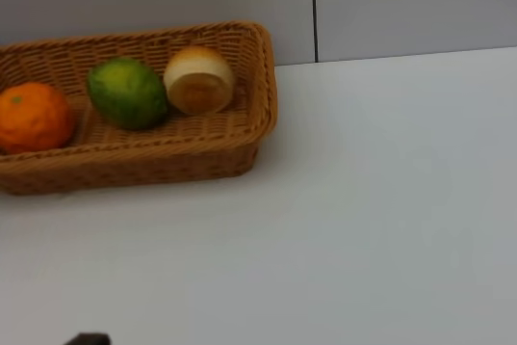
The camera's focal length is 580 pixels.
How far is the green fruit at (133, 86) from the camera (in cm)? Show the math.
True size: about 6.5 cm
Edges: (104, 116), (151, 69)
Apparent size = sqrt((151 - 104)^2 + (116 - 69)^2) = 66 px
Depth = focal length * true size / apparent size = 580 * 6.5 / 66 = 57.1 cm
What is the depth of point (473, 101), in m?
0.607
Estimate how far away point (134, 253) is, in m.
0.488
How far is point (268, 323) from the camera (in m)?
0.433
